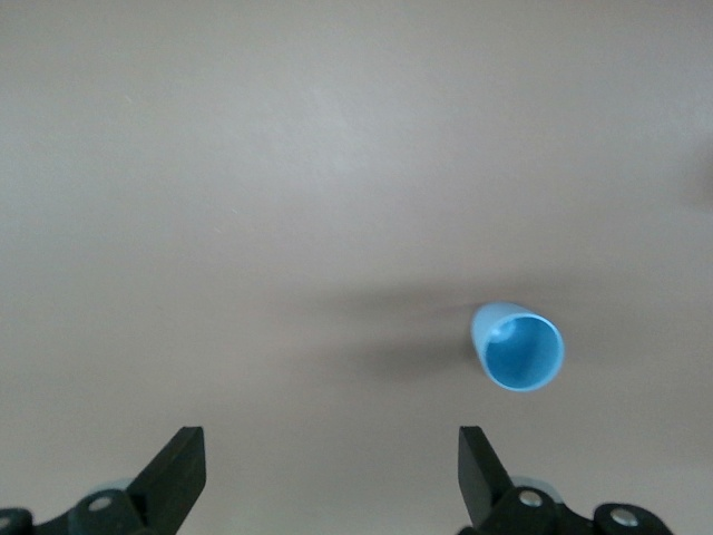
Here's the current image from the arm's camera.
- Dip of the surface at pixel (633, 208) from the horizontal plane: 0 deg
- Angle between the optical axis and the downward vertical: 10 deg
